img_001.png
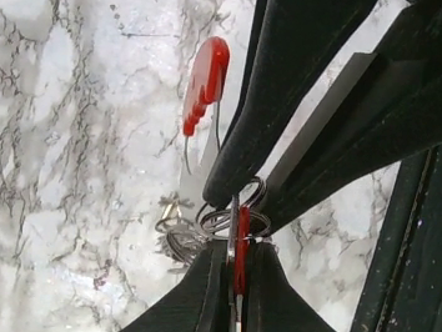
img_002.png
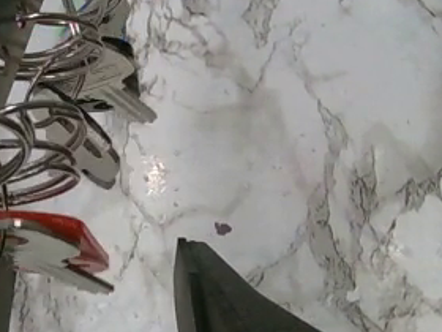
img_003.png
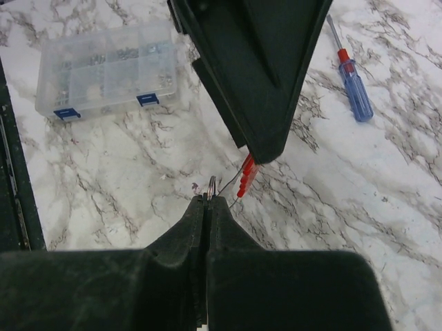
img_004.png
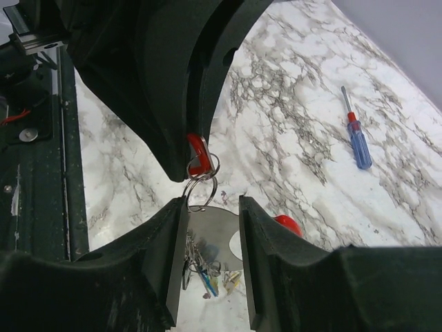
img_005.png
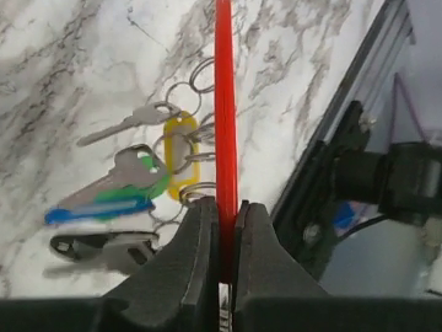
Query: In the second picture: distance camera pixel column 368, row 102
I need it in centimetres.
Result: 38.1
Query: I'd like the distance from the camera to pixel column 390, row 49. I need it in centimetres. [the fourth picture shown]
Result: 65.3
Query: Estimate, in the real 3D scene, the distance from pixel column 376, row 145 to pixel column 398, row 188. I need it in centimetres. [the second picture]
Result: 2.8
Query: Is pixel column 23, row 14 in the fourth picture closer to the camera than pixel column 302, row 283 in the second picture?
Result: yes
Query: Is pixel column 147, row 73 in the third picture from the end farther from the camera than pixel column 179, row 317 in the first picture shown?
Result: yes
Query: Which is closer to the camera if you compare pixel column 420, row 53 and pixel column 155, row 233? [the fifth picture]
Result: pixel column 155, row 233
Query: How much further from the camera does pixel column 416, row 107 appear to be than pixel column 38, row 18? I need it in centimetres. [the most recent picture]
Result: 54.1
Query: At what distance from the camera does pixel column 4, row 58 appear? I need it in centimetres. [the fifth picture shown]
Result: 27.1
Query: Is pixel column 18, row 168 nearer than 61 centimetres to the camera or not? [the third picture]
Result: yes
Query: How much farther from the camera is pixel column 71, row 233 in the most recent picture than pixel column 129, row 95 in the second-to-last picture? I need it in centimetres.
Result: 19.6
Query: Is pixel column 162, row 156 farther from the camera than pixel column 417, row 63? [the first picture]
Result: yes
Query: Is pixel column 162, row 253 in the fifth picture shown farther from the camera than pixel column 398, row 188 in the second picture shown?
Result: no
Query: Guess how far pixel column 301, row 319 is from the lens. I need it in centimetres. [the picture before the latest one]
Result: 4.7
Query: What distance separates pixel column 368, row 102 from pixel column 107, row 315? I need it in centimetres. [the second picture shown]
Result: 19.5
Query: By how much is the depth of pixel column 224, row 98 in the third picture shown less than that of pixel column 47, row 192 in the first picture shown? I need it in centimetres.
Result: 26.3
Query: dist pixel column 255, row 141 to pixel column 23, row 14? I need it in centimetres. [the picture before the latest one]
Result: 41.1
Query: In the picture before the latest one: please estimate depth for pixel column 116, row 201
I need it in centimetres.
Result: 41.8
